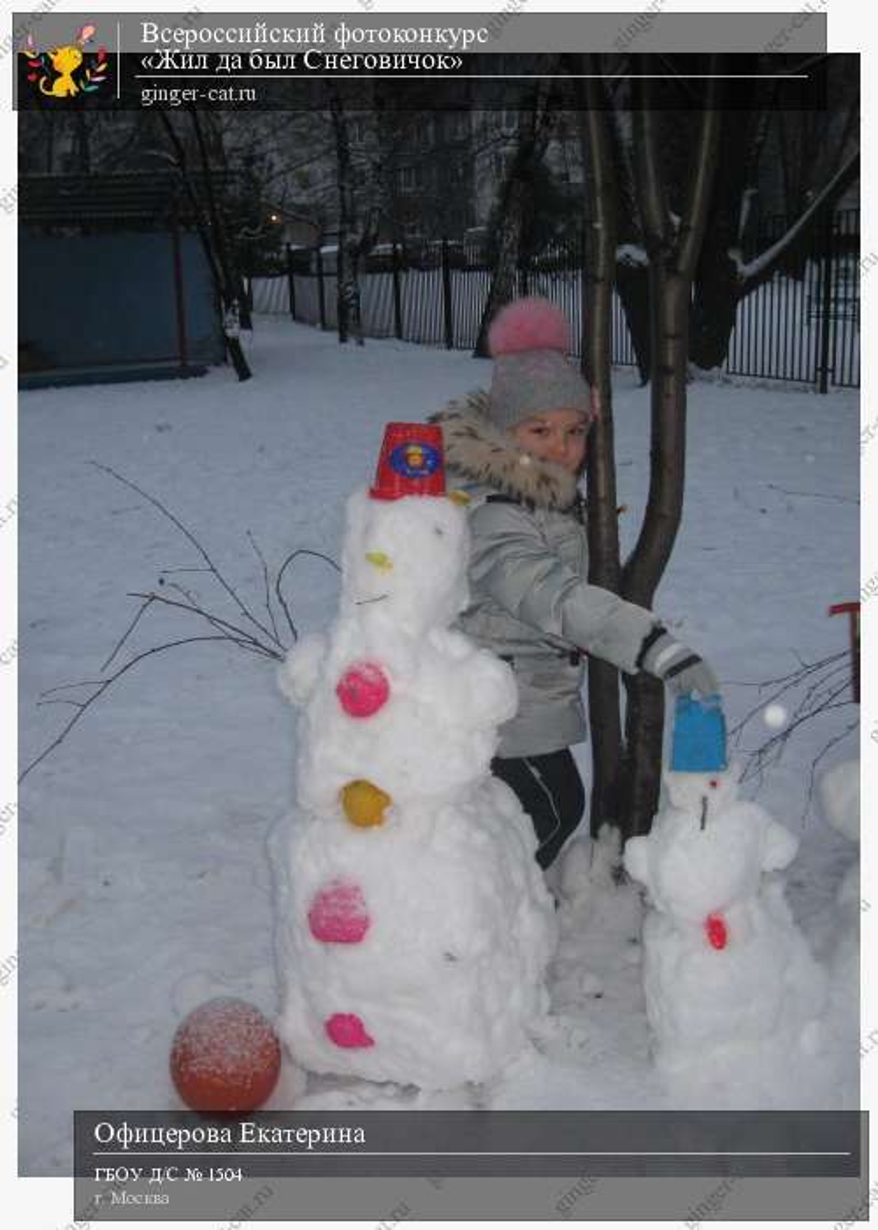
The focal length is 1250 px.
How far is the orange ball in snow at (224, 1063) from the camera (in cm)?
263.9
